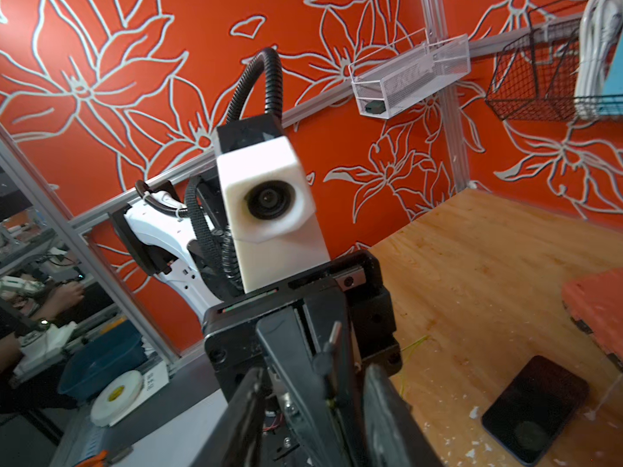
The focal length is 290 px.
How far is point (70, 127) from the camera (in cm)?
58.2
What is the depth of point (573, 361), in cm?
44.0
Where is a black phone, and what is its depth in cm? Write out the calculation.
Location: (536, 409)
Opposite edges: (503, 447), (568, 370)
Span in the image = sqrt((568 - 503)^2 + (447 - 370)^2) = 101 px
Real span ≈ 14.7 cm
Depth = focal length * real span / span in the image = 290 * 14.7 / 101 = 42.2 cm
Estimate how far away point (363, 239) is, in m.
0.924
